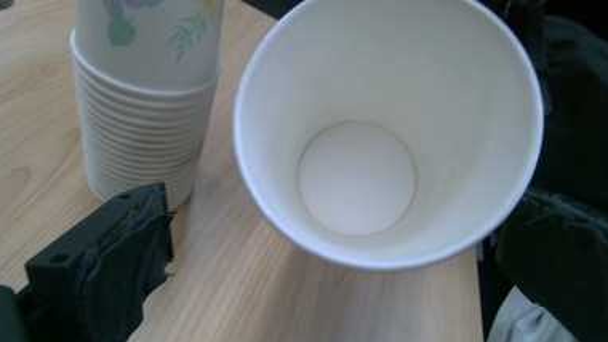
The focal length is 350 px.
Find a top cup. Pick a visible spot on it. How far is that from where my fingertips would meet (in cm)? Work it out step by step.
Where the fingertips would meet: pixel (329, 197), depth ≈ 11.2 cm
Top cup: pixel (148, 40), depth ≈ 14.7 cm
Ahead = object depth − fingertip depth = 14.7 − 11.2 = 3.5 cm
Right of the fingertips ≈ -7.4 cm
Down from the fingertips ≈ -6.6 cm
Total distance = √(ahead² + right² + down²) = √(3.5² + (-7.4)² + (-6.6)²) = 10.5 cm
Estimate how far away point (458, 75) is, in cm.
10.1
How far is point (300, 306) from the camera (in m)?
0.233
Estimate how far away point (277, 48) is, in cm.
9.5
